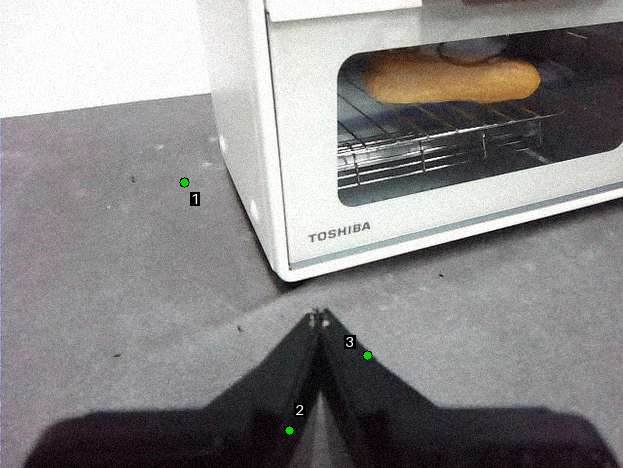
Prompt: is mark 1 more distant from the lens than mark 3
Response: Yes.

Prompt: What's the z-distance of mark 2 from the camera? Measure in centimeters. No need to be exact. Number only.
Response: 8

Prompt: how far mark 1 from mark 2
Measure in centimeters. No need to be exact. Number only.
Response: 39

